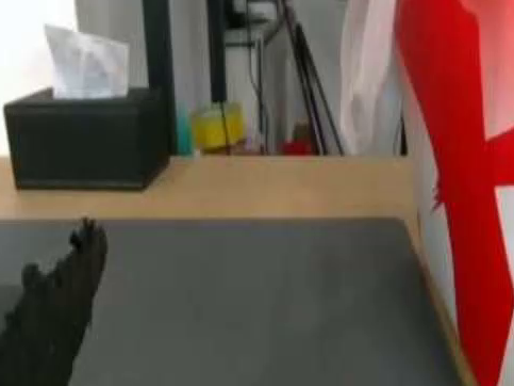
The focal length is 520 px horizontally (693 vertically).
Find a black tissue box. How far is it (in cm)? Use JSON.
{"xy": [69, 142], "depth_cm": 71.9}
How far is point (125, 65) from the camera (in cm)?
73.0
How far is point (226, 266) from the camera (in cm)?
53.6
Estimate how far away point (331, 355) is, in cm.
41.3
